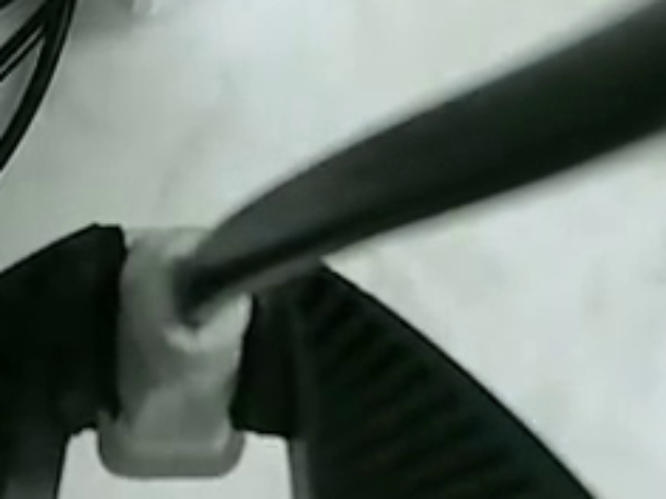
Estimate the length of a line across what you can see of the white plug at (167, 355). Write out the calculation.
Actual size ≈ 1.2 cm
Opposite edges: (118, 352), (240, 360)
Size in pixels = √((240 - 118)² + (360 - 352)²) = 122 px
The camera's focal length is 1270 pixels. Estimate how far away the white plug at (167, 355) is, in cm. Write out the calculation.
Depth = focal length · actual size / size in pixels = 1270 · 1.2 / 122 = 12.5 cm
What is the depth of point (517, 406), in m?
0.21
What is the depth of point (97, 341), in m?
0.12
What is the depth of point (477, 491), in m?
0.09
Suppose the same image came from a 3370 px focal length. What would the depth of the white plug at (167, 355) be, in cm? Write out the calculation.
Depth = focal length · actual size / size in pixels = 3370 · 1.2 / 122 = 33.1 cm
